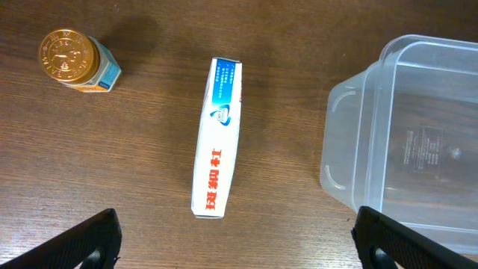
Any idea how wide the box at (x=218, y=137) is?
Best guess: 3 cm.
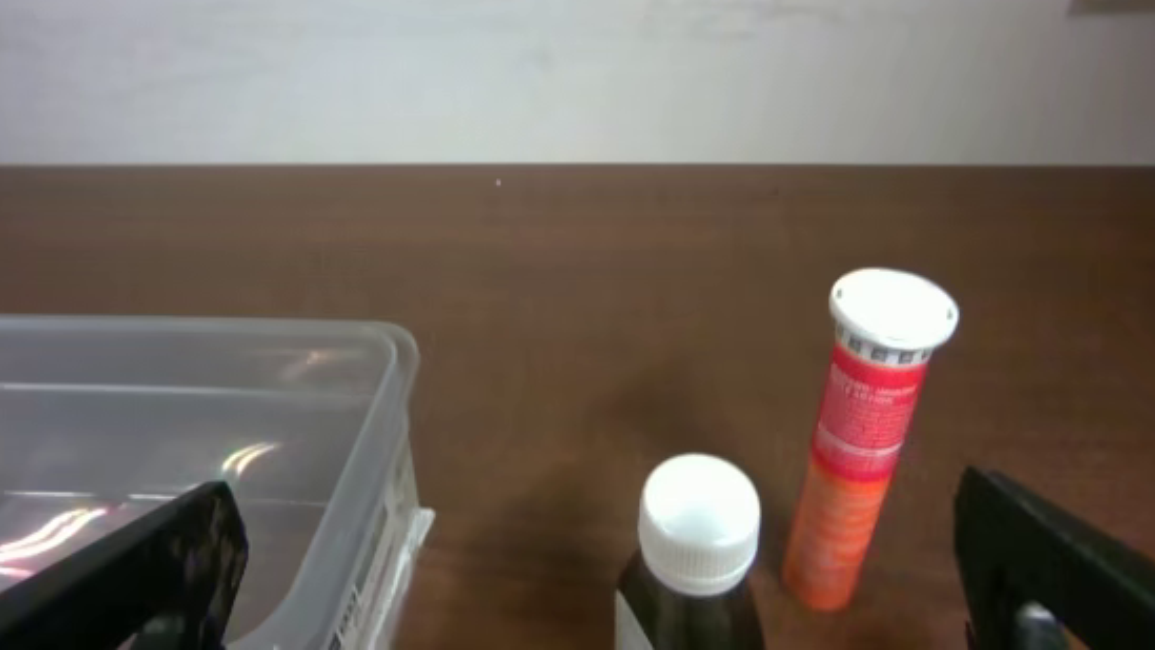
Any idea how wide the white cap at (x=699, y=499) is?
Best guess: 3 cm.
